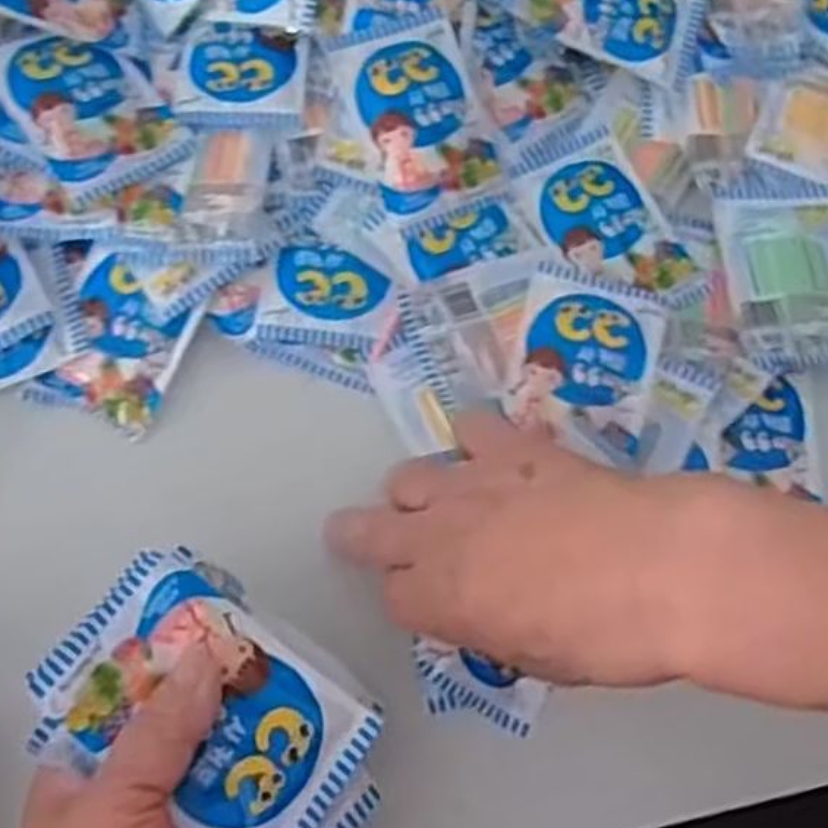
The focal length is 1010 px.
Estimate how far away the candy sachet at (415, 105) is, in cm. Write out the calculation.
Edges: (380, 34), (448, 208)
True size ~ 9.1 cm
Size in pixels = sqrt((448 - 380)**2 + (208 - 34)**2) = 187 px
Depth = focal length * true size / size in pixels = 1010 * 9.1 / 187 = 49.1 cm
